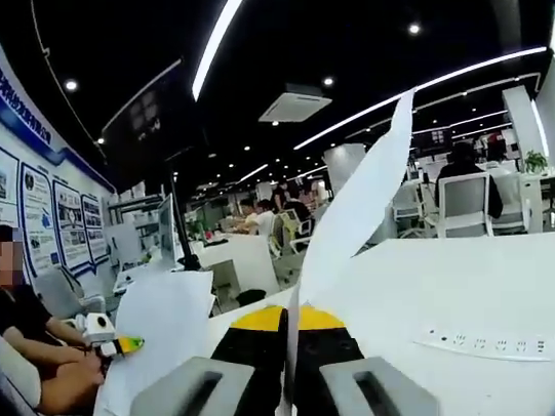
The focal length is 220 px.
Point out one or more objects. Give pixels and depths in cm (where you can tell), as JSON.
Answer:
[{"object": "papers", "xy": [358, 207]}, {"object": "white power strip", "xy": [486, 344]}, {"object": "table", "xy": [491, 279]}, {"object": "sheet", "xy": [163, 320], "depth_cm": 26.7}]

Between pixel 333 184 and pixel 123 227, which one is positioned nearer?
pixel 123 227

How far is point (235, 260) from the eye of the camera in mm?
2036

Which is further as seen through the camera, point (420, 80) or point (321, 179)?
point (321, 179)

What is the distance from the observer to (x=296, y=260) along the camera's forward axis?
2191 mm

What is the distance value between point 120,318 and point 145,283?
0.093 m

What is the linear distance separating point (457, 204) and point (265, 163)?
179.51 inches

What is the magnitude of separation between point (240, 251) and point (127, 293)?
1.784m

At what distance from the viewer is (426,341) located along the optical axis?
24.6cm

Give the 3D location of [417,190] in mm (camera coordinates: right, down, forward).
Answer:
(2361, -312, 3107)

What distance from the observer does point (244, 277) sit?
80.95 inches

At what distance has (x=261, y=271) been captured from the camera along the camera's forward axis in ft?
7.069

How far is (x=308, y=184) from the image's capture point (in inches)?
210.40

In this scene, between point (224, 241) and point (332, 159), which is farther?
point (332, 159)

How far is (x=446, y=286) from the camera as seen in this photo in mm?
376

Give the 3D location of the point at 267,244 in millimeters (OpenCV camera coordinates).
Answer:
(-109, 382, 2243)

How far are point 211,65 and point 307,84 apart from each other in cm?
166.4

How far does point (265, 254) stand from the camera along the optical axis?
7.245ft
